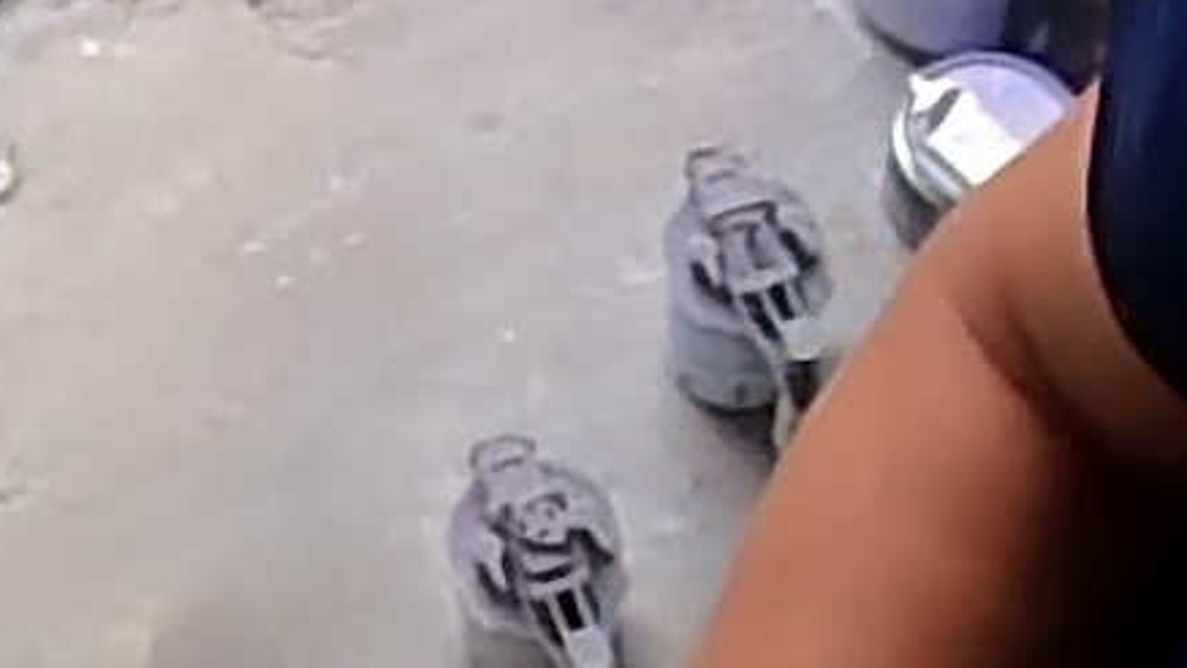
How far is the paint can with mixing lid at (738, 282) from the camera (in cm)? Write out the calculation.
Edge pixels: (736, 154), (736, 424)
Physical size ≈ 18.4 cm
Size in pixels = 424 - 154 = 270 px
Focal length ≈ 2170 px
Distance = focal length * physical size / size in pixels = 2170 * 18.4 / 270 = 147.9 cm
